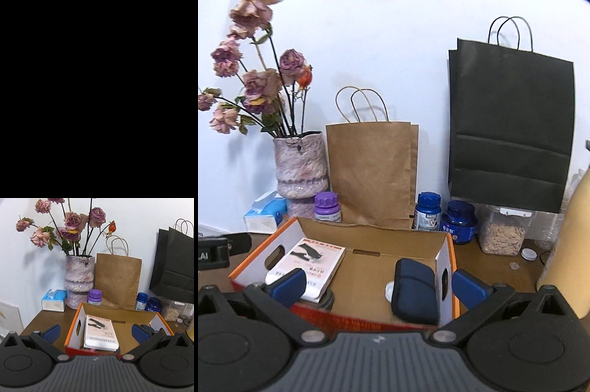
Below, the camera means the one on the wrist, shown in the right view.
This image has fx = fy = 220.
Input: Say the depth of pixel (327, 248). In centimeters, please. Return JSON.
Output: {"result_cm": 41.9}
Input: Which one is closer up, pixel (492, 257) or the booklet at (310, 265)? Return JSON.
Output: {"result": "booklet at (310, 265)"}
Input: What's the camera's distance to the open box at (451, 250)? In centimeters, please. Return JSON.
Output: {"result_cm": 35.8}
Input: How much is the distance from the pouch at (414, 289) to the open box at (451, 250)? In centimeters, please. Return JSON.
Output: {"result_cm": 9.5}
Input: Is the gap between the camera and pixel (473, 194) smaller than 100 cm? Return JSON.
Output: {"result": true}
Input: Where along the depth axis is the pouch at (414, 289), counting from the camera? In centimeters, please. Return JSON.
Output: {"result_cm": 30.9}
